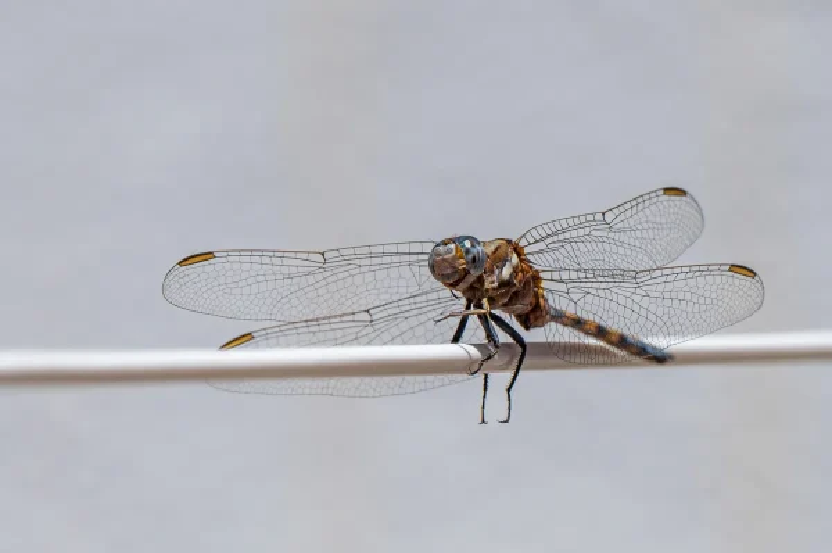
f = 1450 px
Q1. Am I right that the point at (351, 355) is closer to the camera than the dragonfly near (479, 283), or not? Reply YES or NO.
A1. YES

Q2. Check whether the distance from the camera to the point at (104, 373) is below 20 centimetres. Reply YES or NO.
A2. YES

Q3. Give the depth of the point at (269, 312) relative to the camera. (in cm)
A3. Somewhere near 14.6 centimetres.

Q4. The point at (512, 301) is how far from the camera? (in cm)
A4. I'd say 14.4 centimetres.

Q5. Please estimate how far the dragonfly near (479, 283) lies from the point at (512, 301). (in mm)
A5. Around 5 millimetres.

